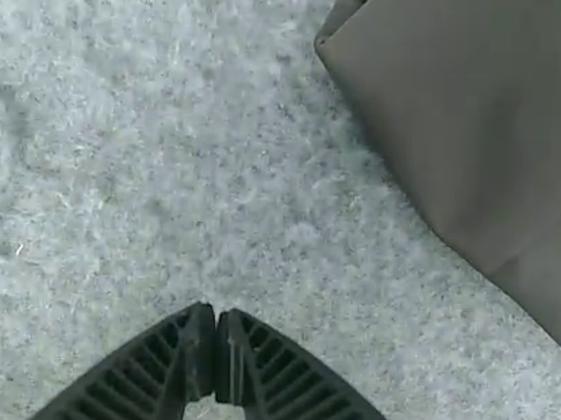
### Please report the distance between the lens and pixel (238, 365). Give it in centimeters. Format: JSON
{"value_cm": 12.0}

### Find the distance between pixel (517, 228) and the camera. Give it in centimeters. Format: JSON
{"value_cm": 21.7}

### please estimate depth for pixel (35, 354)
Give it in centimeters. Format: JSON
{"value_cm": 21.2}

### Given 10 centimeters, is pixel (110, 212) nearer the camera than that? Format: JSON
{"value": false}

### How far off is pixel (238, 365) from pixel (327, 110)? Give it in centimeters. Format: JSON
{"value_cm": 11.4}

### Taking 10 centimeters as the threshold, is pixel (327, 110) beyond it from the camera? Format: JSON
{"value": true}

